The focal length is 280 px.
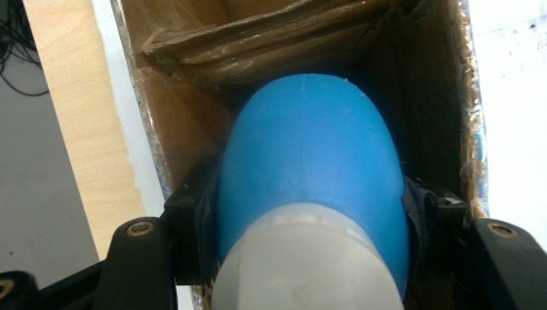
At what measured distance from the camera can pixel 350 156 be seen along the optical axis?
0.248ft

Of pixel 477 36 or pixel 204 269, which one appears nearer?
pixel 204 269

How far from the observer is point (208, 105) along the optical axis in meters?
0.144

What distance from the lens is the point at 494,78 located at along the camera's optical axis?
23.0 centimetres

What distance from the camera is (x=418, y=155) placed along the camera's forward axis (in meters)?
0.096

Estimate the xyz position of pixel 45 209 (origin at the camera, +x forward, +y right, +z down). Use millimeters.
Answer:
(1064, -874, 210)

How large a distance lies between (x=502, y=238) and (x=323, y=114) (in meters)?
0.052

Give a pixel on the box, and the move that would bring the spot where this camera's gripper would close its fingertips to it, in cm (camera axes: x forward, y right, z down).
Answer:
(428, 83), offset (-1.3, 4.6, -3.3)

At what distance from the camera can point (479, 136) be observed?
0.082 meters

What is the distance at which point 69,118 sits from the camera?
30.6 centimetres

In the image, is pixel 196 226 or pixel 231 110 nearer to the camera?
pixel 196 226

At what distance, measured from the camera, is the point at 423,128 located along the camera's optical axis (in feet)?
0.336

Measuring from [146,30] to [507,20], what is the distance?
27.4 centimetres

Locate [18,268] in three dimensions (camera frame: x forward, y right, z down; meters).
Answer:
(1.111, -1.018, 0.450)

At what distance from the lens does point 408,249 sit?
0.251 feet

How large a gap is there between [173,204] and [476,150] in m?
0.088

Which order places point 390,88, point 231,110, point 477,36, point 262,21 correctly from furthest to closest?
point 477,36 → point 231,110 → point 390,88 → point 262,21

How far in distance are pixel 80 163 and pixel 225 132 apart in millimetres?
244
